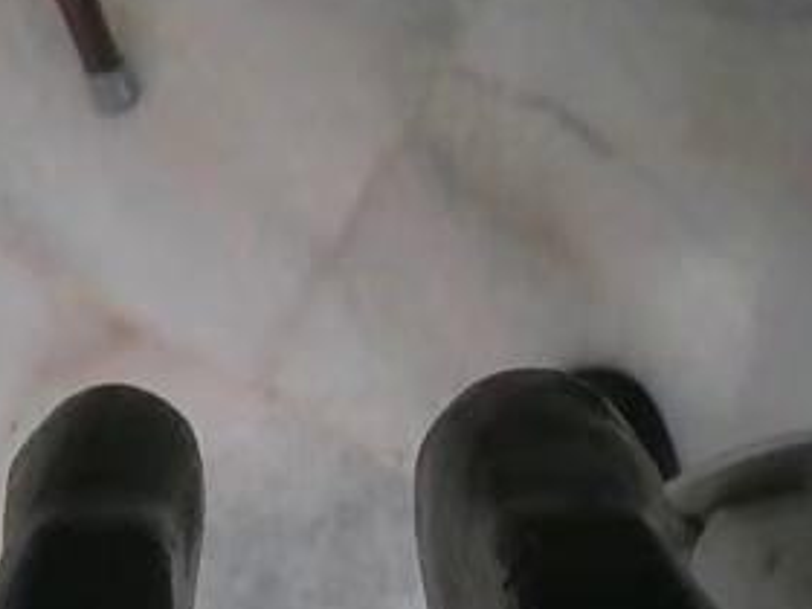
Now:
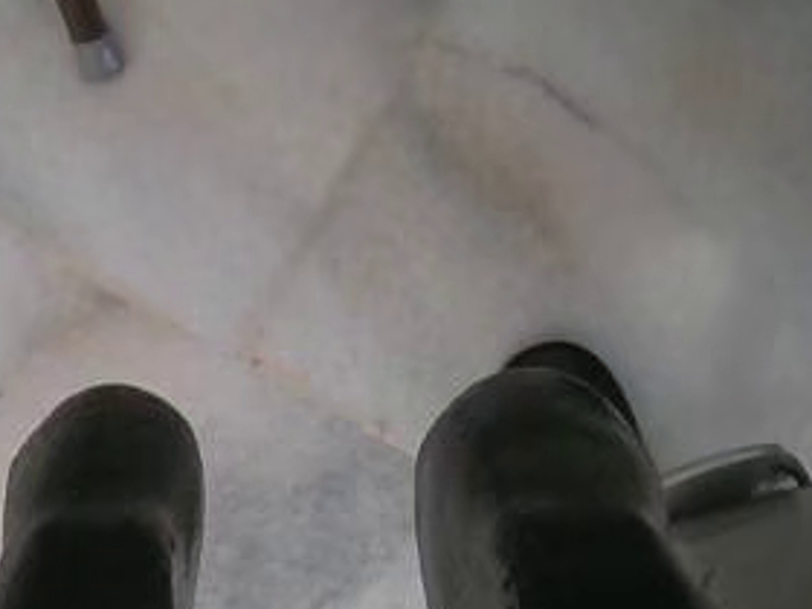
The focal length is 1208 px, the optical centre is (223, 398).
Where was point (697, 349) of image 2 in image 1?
[717, 378]
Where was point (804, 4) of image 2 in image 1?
out of view
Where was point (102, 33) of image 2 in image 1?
[116, 64]
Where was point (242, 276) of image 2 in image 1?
[257, 307]
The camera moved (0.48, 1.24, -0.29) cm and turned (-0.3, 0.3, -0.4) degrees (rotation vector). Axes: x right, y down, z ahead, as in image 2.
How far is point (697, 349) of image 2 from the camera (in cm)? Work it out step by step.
Same point in image 1: (717, 378)
Lens distortion: small
With the camera's turn undone = (717, 378) rotated by (0.3, -0.3, 0.4) degrees = (710, 375)
Parallax in y = 375 - 349 = 26 px
Pixels from centre = 375 - 398 = -23 px
Depth = (focal length * move down - pixels from centre * move ahead) / parallax = (1208 * 1.24 - (-23) * (-0.29)) / 26 = (1497.92 - 6.67) / 26 = 1491.25 / 26 = 57.4 cm
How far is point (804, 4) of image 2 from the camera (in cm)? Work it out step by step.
Same point in image 1: out of view, so can't triangulate
Estimated depth: about 56.5 cm
